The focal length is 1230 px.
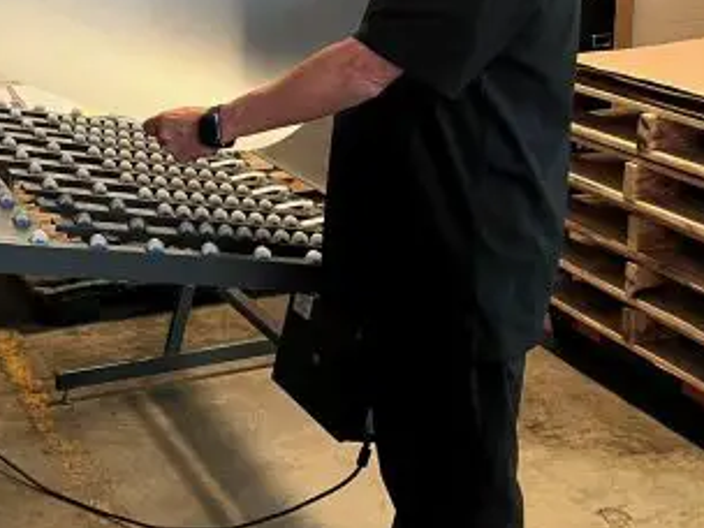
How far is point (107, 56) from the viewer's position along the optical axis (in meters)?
2.37

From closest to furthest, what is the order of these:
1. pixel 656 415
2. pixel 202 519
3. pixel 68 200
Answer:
pixel 68 200, pixel 202 519, pixel 656 415

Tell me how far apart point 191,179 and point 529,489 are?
1030mm

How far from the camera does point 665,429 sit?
2911mm

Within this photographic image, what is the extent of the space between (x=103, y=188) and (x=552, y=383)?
1.60 metres

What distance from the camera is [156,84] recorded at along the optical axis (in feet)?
7.86

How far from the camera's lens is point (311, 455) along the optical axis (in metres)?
2.75

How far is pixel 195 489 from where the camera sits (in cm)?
258

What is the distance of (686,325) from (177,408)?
1154mm

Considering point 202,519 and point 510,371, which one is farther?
point 202,519

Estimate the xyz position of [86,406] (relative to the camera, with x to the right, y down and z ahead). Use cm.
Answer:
(-64, 34, 291)

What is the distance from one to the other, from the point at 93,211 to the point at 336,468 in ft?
3.76

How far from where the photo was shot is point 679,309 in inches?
112

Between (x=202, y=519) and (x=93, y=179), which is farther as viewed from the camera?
(x=202, y=519)

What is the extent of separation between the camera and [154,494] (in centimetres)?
255

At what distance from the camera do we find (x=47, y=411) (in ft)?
9.40

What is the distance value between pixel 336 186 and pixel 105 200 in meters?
0.34

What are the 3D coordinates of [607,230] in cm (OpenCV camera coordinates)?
(59, -8, 299)

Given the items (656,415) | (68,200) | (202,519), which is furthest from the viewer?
(656,415)

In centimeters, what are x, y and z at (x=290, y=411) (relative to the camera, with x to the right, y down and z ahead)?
(-15, 35, 294)

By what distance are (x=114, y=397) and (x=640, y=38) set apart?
185 centimetres

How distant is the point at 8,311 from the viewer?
134 inches
